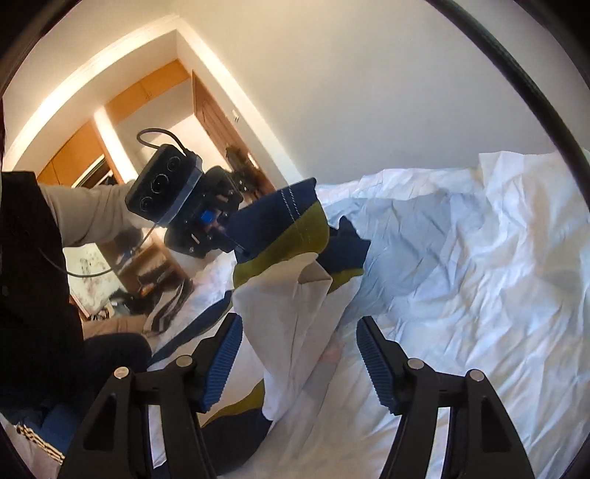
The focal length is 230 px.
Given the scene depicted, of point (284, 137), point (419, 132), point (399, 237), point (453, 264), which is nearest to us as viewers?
point (453, 264)

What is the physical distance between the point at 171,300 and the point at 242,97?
52.85 inches

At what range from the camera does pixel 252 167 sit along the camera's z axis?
1828 mm

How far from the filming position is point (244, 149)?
1.689 metres

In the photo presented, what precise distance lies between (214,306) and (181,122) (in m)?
2.509

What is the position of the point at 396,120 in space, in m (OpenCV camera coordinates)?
(0.368, -0.495, 0.665)

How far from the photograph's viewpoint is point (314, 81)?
803 mm

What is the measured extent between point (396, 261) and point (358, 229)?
14.5 cm

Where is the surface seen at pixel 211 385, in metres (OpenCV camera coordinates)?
(-0.030, 0.046, 0.068)

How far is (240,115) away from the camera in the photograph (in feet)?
4.265

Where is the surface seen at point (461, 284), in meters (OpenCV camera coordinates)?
(0.157, 0.027, 0.173)

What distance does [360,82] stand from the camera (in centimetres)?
64.7

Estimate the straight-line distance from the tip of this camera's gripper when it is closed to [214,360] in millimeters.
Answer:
62

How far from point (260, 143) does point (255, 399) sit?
1.503 meters

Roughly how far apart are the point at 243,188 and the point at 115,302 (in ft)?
5.376

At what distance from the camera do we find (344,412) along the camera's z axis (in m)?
0.159

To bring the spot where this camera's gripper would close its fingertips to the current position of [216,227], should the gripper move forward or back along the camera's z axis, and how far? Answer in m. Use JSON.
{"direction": "forward", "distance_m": 0.082}

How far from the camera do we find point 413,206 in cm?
29.2

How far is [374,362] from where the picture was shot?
0.280ft

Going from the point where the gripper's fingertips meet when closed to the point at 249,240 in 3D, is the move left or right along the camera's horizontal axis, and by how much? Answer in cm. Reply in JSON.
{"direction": "left", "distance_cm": 3.7}

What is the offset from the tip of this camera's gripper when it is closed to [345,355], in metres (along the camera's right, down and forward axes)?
(0.050, 0.066, 0.086)

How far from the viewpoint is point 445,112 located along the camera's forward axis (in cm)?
48.5

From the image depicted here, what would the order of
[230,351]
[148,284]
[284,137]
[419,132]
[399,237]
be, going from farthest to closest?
[148,284]
[284,137]
[419,132]
[399,237]
[230,351]

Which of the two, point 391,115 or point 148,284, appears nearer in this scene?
point 391,115

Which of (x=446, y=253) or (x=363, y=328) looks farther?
(x=446, y=253)

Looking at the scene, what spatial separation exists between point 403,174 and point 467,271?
23.1 cm

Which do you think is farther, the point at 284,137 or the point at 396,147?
the point at 284,137
